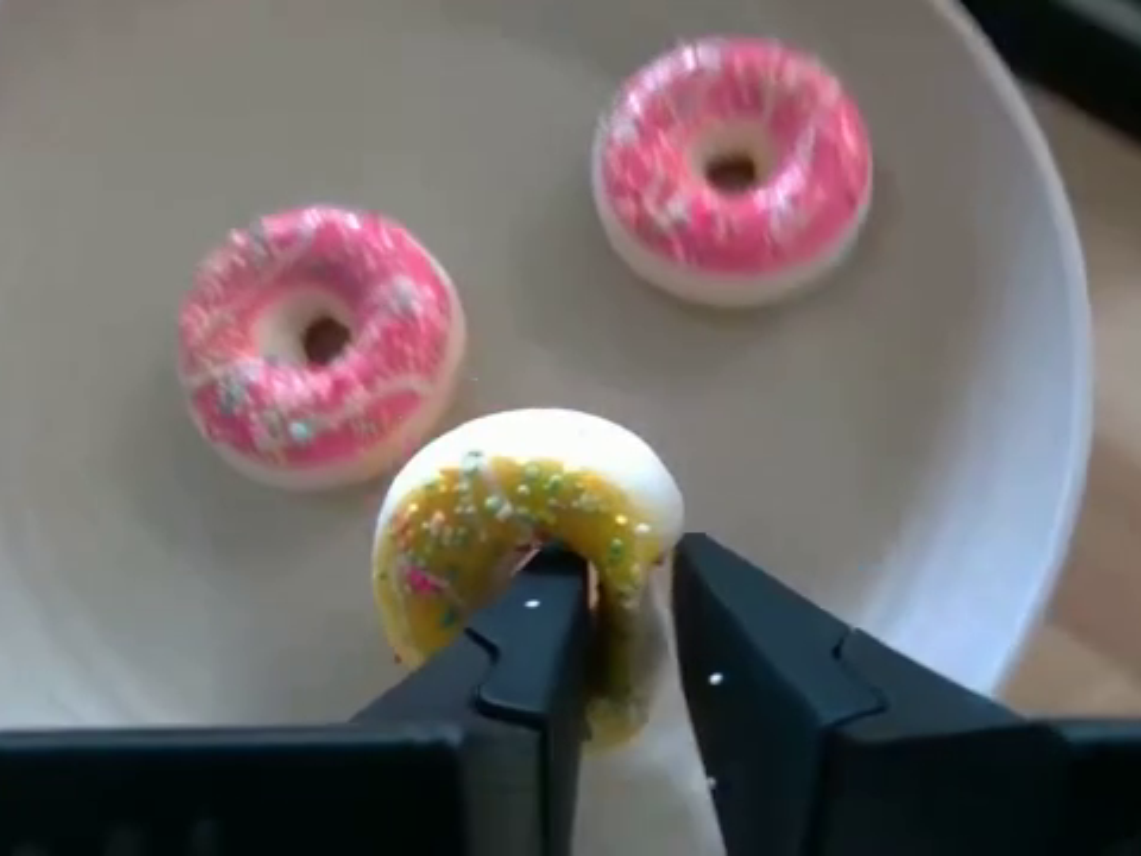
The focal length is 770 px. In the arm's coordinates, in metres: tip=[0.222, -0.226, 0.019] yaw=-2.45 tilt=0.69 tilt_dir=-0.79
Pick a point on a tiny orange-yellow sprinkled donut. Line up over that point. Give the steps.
Tiny orange-yellow sprinkled donut: at (505, 524)
Where the gripper would land: (639, 561)
Gap right in the image ~ -0.017 m
Gap up in the image ~ 0.003 m
Image right, in the arm's axes = (cos(yaw), sin(yaw)) = (cos(-2.45), sin(-2.45)) = (-0.770, -0.638)
Image up, in the arm's axes = (-sin(yaw), cos(yaw)) = (0.638, -0.770)
Move = gap right * image right + gap up * image up = -0.017 * (-0.770, -0.638) + 0.003 * (0.638, -0.770) = (0.015, 0.009) m
New position = tip + move = (0.222, -0.226) + (0.015, 0.009) = (0.237, -0.217) m
Length of the move = sqrt(0.015**2 + 0.009**2) = 0.017 m
Lined up before moving (within 0.02 m)? 0.017 < 0.02, so yes
